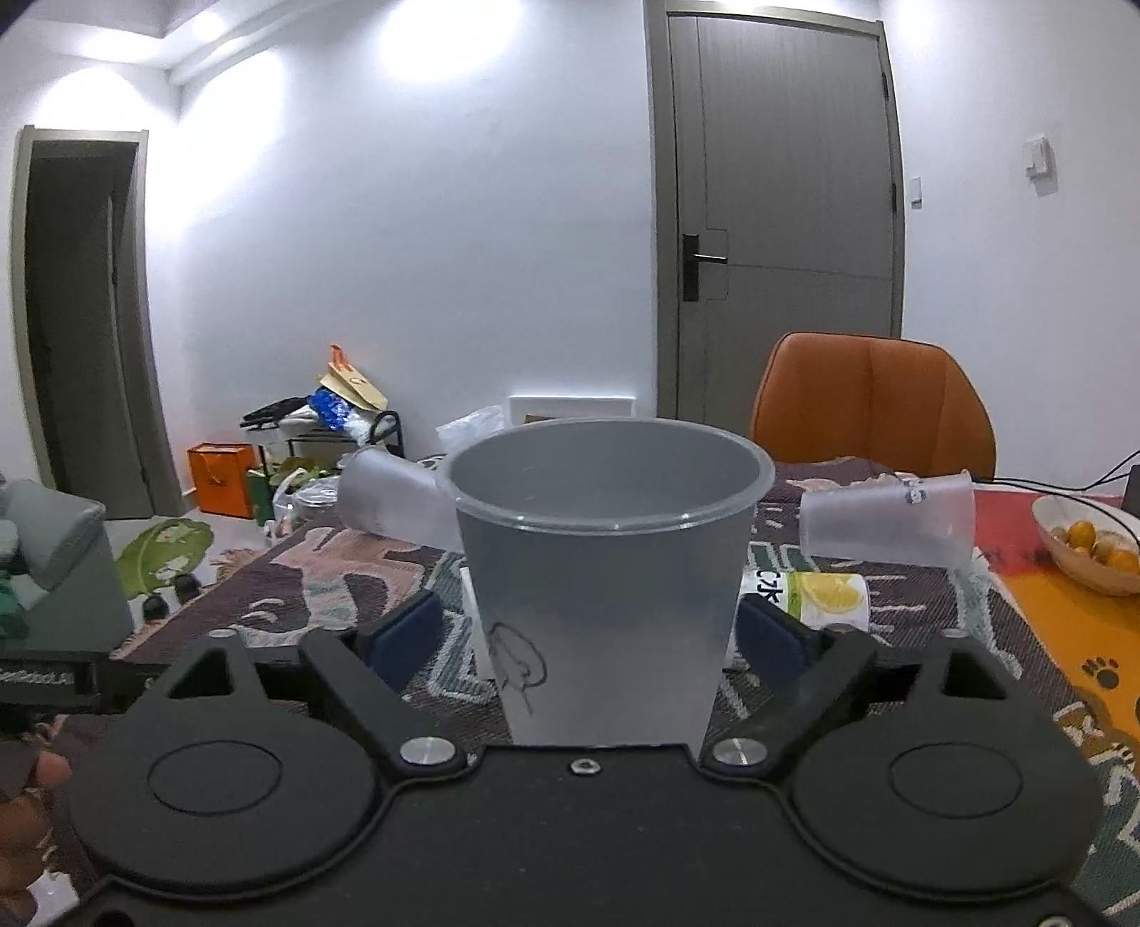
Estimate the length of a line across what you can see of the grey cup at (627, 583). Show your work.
Physical span ~ 6.3 cm
Opposite edges: (470, 576), (739, 588)
Span in the image = sqrt((739 - 470)**2 + (588 - 576)**2) = 269 px
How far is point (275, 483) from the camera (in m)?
1.975
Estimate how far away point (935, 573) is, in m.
0.366
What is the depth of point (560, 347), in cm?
185.5
